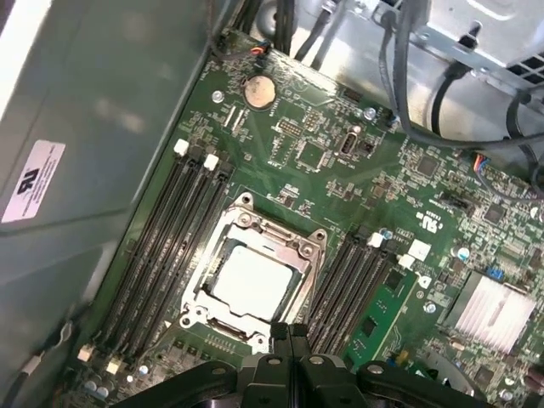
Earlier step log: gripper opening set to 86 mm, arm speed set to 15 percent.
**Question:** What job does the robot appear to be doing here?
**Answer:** It seems to be working on a computer motherboard, perhaps fitting or removing a part.

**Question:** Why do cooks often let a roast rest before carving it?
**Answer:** Resting helps the meat hold on to its juices when it is cut.

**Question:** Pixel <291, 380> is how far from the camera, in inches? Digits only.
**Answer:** 4.3

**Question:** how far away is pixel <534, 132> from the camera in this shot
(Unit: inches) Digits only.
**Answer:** 9.5

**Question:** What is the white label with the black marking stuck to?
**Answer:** The grey metal panel on the left

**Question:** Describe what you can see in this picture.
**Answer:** A black gripper reaches over a green circuit board with a processor socket, black memory slots, a silver heat sink and several cables, inside a grey metal case.

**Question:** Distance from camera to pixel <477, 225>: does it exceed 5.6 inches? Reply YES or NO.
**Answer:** YES

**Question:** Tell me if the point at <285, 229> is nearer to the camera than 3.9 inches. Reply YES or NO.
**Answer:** NO

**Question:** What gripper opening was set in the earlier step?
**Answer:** The gripper opening was set to 86 mm.

